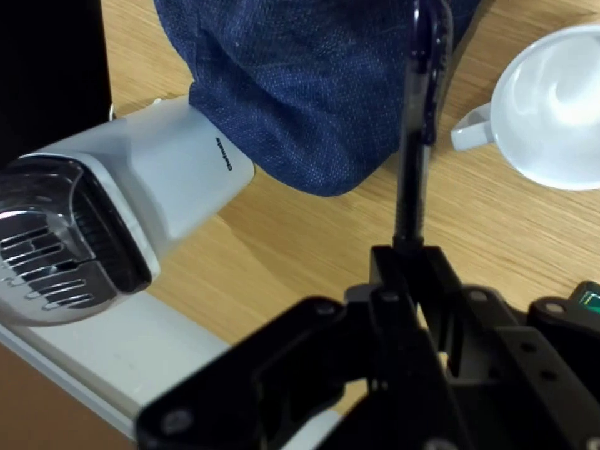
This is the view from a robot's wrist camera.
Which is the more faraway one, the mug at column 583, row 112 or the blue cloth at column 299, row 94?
the blue cloth
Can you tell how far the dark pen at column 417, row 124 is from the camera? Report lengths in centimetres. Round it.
About 14 centimetres.
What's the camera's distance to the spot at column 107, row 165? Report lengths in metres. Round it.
It's about 0.38 metres away.
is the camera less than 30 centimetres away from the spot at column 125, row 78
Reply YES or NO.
NO
